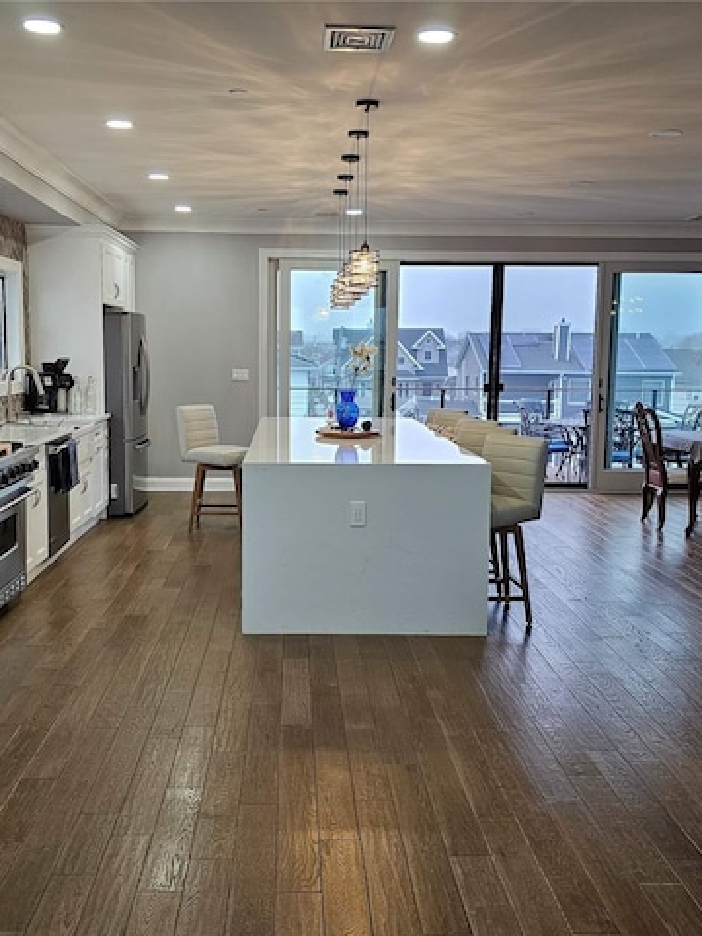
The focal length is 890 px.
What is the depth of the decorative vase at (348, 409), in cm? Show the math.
Edges: (347, 389), (346, 430)
True span: about 27.9 cm
Span in pixels = sqrt((347 - 346)^2 + (430 - 389)^2) = 41 px
Distance = focal length * true span / span in pixels = 890 * 27.9 / 41 = 605.6 cm
